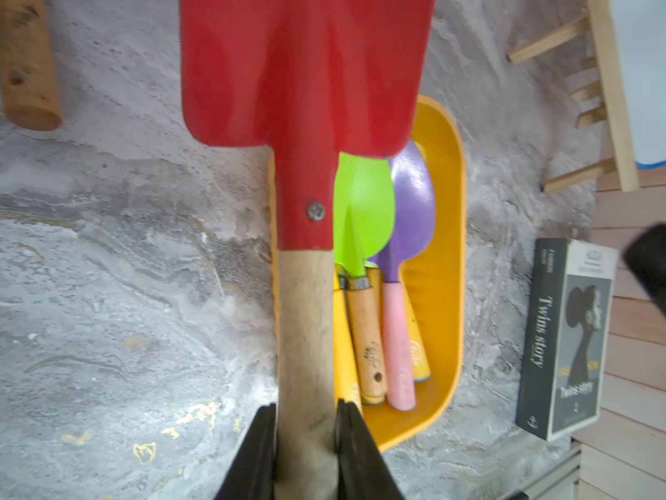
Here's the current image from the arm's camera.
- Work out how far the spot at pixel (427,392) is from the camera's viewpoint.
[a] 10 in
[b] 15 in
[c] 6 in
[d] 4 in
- a
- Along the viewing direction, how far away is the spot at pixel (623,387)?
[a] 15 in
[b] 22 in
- b
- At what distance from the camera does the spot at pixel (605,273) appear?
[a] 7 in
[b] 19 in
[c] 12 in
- b
